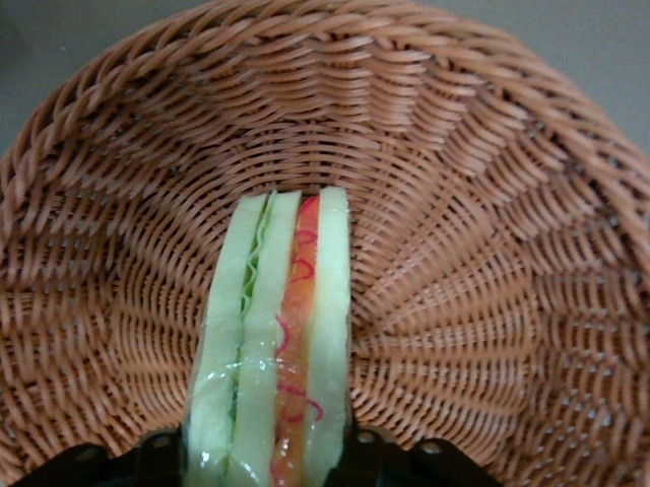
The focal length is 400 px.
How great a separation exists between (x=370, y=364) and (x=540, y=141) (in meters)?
0.124

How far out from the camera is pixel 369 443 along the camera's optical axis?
10.4cm

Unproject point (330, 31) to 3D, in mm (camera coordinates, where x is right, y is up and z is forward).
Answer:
(1, 74, 135)

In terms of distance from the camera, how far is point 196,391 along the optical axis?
0.391 feet

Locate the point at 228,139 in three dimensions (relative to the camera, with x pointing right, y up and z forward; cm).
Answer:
(-4.6, 5.1, 18.2)

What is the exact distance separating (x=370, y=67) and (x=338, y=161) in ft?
0.146

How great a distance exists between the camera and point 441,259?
183 millimetres

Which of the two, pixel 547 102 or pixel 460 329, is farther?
pixel 460 329

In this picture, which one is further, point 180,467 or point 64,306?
point 64,306

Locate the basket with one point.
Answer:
[488, 203]

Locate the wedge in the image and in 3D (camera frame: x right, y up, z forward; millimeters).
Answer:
(272, 346), at (-18, -31, 125)

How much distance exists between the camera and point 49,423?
18.9 centimetres

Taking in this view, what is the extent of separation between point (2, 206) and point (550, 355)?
9.45 inches

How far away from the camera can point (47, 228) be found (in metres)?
0.167

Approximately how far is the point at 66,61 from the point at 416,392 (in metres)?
0.237

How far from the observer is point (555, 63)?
0.173 meters

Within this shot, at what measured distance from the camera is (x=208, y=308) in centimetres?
13.6

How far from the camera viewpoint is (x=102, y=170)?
166 millimetres

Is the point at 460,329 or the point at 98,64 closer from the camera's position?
the point at 98,64
